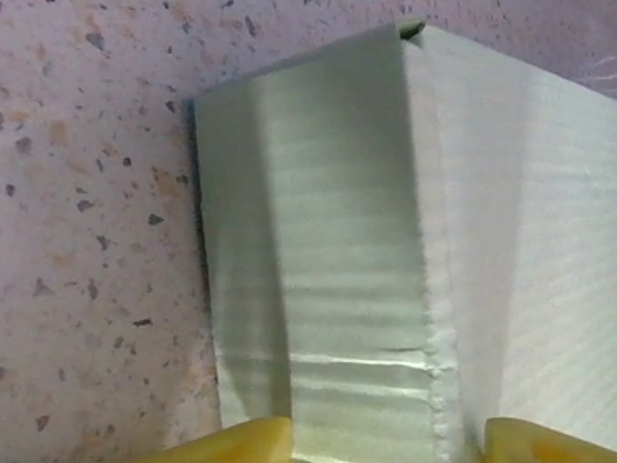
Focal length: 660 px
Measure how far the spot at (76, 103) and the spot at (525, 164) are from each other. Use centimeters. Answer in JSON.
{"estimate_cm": 7.1}
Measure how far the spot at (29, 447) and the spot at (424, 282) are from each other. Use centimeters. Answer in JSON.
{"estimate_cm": 5.1}
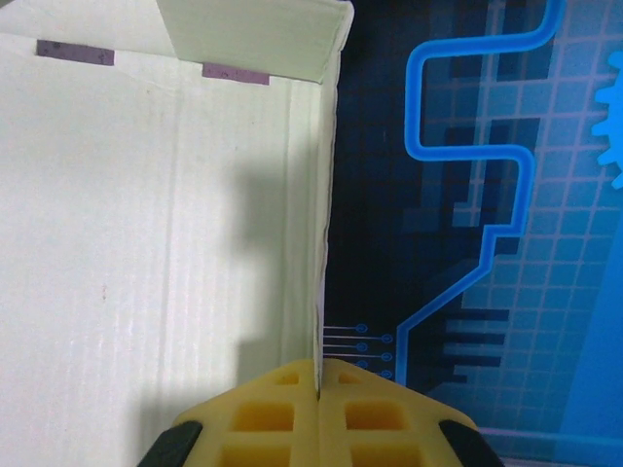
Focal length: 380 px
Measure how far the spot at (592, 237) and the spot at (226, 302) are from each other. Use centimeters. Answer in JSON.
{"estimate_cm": 52.4}
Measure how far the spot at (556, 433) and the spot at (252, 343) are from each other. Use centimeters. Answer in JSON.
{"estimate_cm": 71.5}
